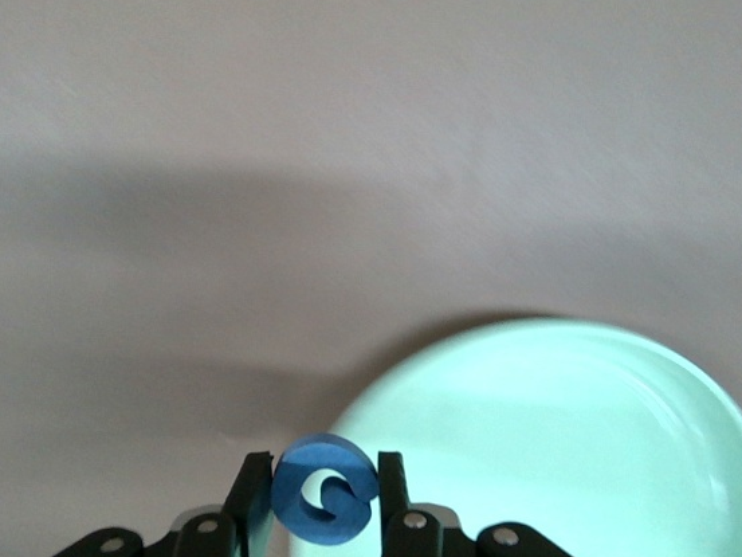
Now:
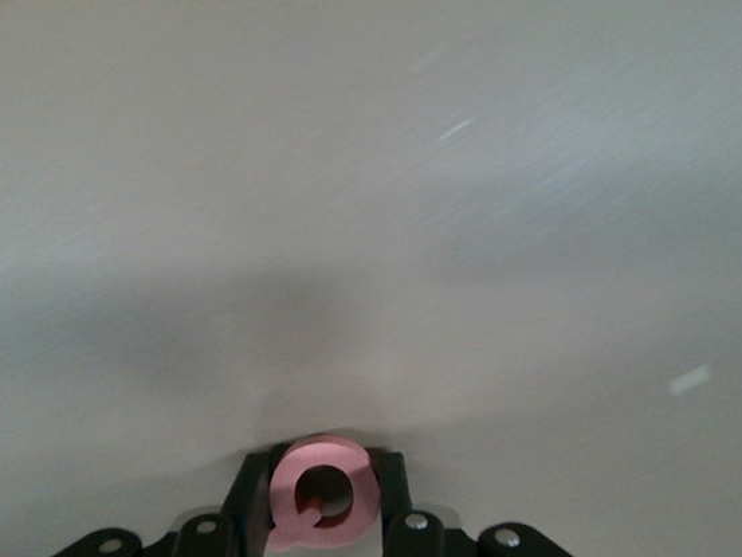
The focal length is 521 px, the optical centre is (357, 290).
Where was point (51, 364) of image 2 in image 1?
out of view
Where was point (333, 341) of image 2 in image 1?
out of view
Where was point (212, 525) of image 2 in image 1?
on the gripper
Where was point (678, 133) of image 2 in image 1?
out of view
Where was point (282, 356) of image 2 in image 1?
out of view
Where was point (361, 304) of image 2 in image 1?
out of view
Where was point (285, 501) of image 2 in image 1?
moved
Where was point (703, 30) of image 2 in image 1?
[5, 112]
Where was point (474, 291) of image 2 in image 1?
out of view
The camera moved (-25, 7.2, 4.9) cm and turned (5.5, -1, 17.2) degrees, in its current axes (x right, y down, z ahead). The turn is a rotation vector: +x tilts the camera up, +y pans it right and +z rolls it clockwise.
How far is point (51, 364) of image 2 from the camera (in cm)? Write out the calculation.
Match in image 1: out of view, so can't triangulate
Depth by eye ≈ 15.5 cm
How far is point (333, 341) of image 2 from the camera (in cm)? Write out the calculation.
Match in image 1: out of view, so can't triangulate
Depth by eye ≈ 15.9 cm
